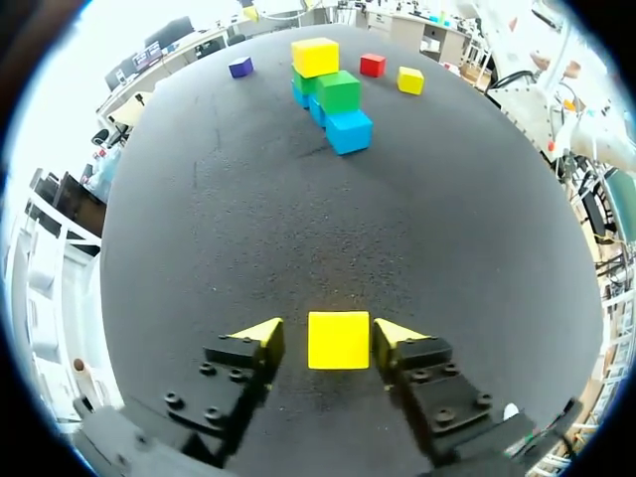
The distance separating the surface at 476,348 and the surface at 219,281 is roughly 20.2 cm.
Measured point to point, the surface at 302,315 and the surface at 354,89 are 17.5 cm apart.
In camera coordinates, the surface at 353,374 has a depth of 11.7 cm.
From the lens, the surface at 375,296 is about 13.3 cm away.
